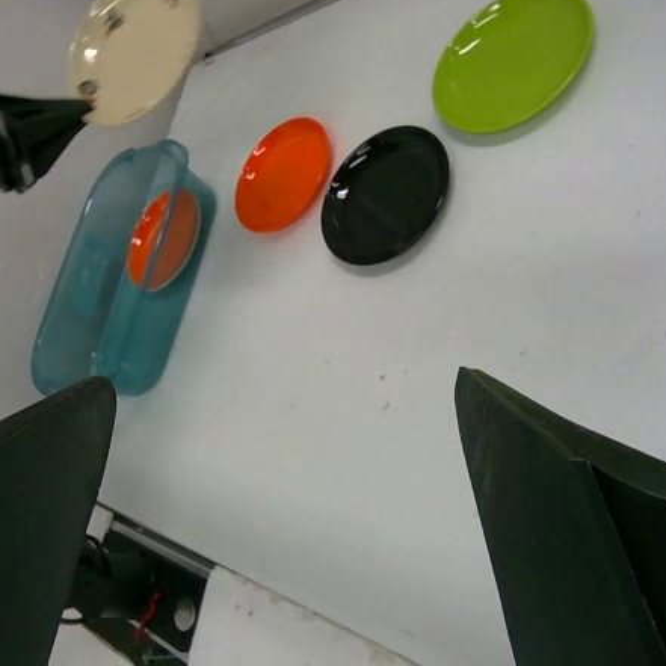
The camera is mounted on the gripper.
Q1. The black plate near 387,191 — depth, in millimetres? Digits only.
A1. 592

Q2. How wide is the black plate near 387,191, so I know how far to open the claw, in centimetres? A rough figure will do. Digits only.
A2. 15

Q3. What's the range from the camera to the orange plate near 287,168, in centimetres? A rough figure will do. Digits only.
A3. 71

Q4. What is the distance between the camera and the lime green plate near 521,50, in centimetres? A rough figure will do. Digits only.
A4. 54

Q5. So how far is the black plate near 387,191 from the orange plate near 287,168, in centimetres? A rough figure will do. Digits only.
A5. 17

